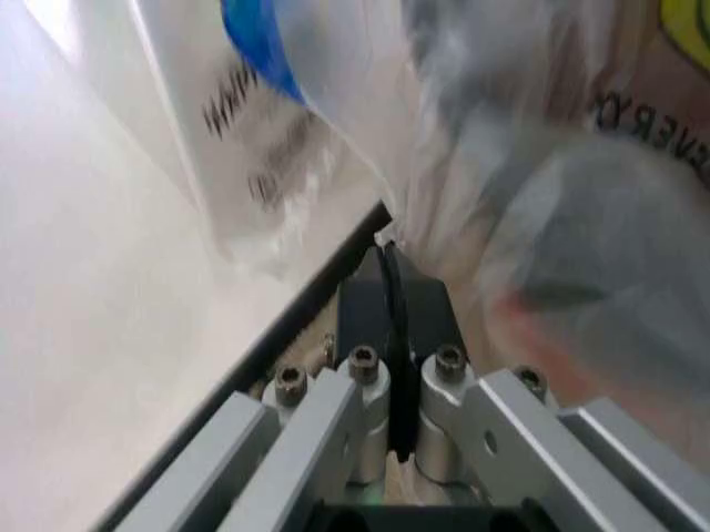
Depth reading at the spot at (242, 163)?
314 millimeters
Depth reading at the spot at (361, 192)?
488 millimeters
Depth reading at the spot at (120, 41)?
243 millimeters
